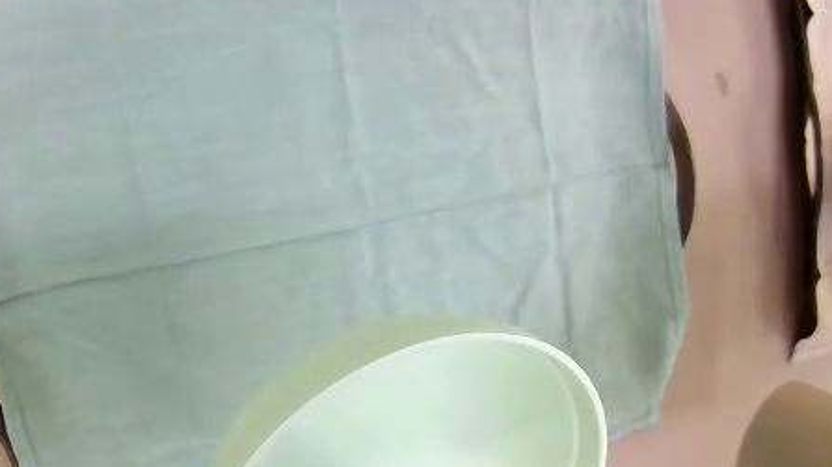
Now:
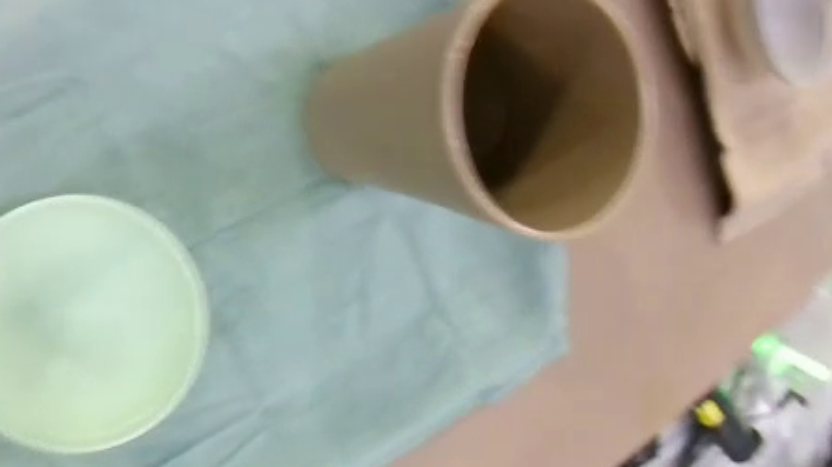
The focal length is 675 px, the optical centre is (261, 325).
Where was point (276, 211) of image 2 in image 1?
[466, 209]
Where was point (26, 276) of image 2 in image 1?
[226, 195]
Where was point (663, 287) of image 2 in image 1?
[740, 386]
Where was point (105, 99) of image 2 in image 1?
[349, 55]
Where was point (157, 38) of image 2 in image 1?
[409, 17]
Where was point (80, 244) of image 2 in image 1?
[287, 182]
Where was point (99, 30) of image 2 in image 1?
out of view
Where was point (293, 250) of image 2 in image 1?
[470, 250]
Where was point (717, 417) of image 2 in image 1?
out of view
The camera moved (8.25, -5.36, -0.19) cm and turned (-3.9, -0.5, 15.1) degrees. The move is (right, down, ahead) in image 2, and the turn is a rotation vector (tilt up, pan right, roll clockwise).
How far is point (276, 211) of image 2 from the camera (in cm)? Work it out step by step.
In image 1: (466, 209)
Lens distortion: too large to triangulate
Estimated depth ≈ 34.4 cm
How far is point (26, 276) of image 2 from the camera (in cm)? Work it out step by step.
In image 1: (226, 195)
Lens distortion: too large to triangulate
Estimated depth ≈ 31.8 cm
